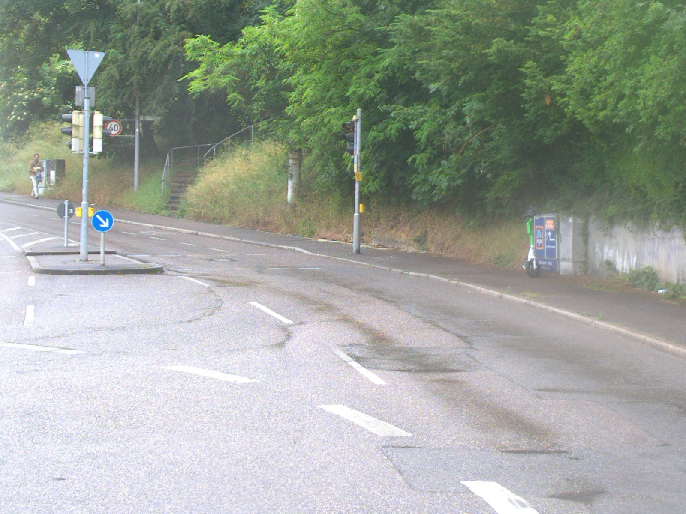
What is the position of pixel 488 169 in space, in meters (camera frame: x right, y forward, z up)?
(3.18, 32.14, 1.89)

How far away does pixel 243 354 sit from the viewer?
15286 mm

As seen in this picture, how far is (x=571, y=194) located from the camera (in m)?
31.1

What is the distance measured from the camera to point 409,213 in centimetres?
3654

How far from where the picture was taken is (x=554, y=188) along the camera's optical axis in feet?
102

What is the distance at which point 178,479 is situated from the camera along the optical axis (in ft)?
28.2

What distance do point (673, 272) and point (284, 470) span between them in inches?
618

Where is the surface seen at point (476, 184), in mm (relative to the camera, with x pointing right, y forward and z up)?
(2988, 32937, 1613)

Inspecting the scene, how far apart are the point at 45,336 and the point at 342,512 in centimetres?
988

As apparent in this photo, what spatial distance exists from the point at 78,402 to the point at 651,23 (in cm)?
1126

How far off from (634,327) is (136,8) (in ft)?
117

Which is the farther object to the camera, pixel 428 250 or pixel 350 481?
pixel 428 250

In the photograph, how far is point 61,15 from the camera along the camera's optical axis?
53001 millimetres

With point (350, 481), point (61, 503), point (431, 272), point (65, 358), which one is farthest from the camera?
point (431, 272)

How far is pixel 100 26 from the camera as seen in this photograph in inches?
2055

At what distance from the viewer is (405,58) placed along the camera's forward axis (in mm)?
33305

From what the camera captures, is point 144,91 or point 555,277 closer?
point 555,277

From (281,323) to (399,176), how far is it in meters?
17.5

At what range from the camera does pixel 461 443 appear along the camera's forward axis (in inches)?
389

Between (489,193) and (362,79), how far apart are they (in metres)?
5.48

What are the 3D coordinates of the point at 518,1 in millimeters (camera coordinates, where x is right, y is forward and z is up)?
(3004, 25179, 4347)

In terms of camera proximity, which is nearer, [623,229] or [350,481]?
[350,481]

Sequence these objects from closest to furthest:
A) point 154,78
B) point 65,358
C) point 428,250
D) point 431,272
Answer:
point 65,358, point 431,272, point 428,250, point 154,78
